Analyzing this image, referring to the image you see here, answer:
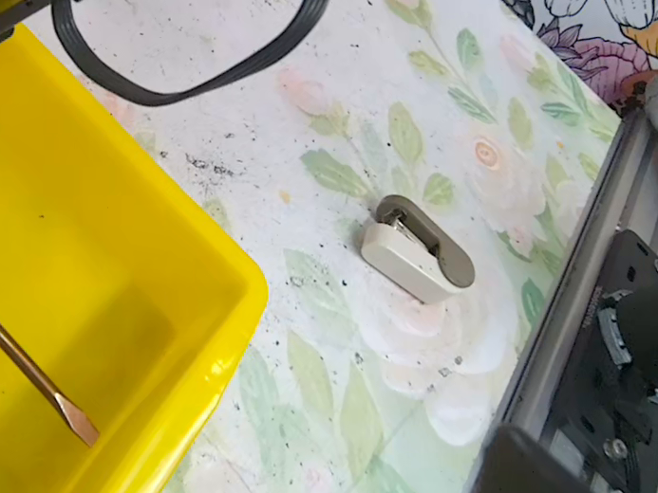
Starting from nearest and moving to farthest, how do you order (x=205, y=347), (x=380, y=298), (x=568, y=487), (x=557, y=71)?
1. (x=568, y=487)
2. (x=205, y=347)
3. (x=380, y=298)
4. (x=557, y=71)

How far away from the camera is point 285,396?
0.356 m

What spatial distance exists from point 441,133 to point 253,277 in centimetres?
28.2

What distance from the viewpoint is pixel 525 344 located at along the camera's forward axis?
0.475 metres

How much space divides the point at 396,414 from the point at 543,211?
0.751 ft

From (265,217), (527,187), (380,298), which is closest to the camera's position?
(265,217)

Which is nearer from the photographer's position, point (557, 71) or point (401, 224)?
point (401, 224)

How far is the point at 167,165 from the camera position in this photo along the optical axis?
1.192ft

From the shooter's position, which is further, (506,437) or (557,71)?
(557,71)

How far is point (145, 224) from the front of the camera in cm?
28.6

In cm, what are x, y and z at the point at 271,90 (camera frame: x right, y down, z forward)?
(-4.1, -10.1, 43.4)

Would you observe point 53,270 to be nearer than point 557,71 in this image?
Yes

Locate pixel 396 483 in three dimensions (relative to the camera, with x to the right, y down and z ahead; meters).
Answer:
(0.029, 0.110, 0.378)

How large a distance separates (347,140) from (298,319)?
138 millimetres

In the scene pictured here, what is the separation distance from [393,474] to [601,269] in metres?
0.259

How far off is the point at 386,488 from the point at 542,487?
28.6cm

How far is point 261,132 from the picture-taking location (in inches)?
16.37

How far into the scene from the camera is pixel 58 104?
267 millimetres

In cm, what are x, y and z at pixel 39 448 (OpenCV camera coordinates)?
(-12.3, 8.0, 27.1)

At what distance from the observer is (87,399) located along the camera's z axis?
289 mm

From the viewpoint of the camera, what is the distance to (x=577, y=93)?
655 millimetres

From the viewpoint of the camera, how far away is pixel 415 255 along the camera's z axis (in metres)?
0.416

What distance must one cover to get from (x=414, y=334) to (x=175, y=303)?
0.539ft
